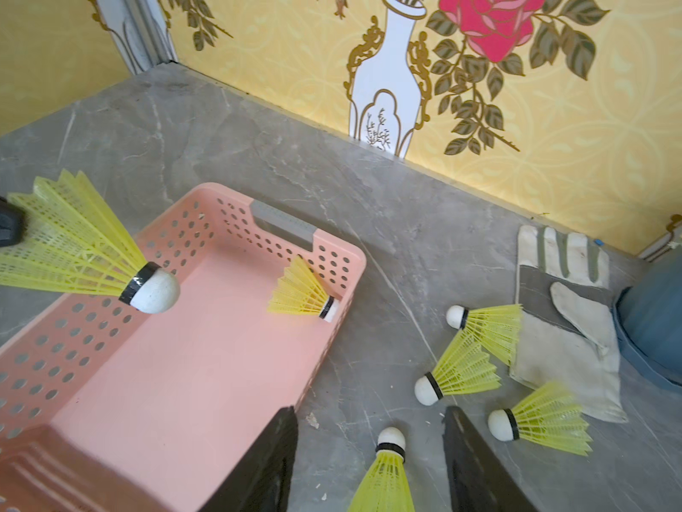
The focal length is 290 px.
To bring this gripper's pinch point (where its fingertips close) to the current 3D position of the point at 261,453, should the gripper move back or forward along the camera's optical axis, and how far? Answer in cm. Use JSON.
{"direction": "back", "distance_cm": 2.0}

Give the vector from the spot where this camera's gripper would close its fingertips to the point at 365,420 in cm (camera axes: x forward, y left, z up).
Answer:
(19.5, -1.8, -10.4)

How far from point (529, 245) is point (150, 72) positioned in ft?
2.600

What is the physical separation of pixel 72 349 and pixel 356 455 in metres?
0.271

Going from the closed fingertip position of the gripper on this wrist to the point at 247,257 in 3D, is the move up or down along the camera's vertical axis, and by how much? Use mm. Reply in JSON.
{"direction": "up", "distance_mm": 50}

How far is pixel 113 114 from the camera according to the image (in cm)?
54.8

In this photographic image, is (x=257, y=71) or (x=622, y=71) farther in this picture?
(x=257, y=71)

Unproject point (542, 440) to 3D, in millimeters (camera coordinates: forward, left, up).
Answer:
(259, -193, -165)

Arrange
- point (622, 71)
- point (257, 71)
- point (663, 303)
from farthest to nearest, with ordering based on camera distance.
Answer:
1. point (257, 71)
2. point (622, 71)
3. point (663, 303)

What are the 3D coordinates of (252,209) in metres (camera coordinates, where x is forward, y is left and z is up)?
(0.331, 0.097, 0.048)

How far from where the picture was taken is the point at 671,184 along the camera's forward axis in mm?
359

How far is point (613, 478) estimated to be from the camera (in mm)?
266

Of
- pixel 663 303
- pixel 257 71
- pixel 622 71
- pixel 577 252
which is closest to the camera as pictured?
pixel 663 303

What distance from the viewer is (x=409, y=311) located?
35.9 cm

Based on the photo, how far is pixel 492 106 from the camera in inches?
16.58

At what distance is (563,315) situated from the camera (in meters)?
0.355

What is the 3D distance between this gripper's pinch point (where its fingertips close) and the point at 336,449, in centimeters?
21.8

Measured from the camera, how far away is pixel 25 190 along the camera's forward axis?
0.437 meters

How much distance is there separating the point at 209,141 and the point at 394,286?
0.402 meters

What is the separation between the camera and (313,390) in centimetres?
30.3

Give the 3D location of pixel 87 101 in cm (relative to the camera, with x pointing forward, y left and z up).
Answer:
(56.5, 45.6, 26.1)

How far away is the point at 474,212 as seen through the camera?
46.9cm

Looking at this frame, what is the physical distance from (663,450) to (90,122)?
914 mm

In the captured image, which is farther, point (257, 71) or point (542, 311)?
point (257, 71)

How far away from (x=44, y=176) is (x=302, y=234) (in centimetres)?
42.0

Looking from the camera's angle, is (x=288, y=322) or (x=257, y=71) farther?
(x=257, y=71)

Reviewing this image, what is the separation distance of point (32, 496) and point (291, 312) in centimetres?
24.0
